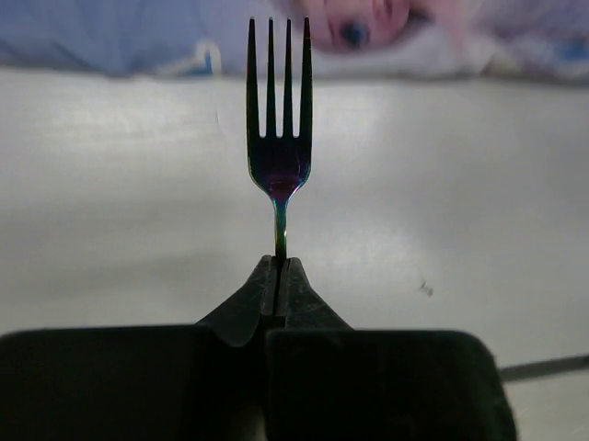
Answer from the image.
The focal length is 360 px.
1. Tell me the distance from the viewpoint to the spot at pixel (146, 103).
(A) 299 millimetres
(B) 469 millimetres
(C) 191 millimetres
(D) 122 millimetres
C
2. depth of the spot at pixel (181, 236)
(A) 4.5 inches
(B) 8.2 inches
B
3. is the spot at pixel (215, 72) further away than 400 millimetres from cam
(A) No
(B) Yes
A
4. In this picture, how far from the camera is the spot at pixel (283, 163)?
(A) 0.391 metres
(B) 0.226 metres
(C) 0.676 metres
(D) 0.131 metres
D
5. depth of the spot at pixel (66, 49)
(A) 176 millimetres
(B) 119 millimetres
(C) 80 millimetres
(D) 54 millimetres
A
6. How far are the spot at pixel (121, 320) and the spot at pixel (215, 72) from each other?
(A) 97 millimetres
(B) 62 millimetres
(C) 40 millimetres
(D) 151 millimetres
D
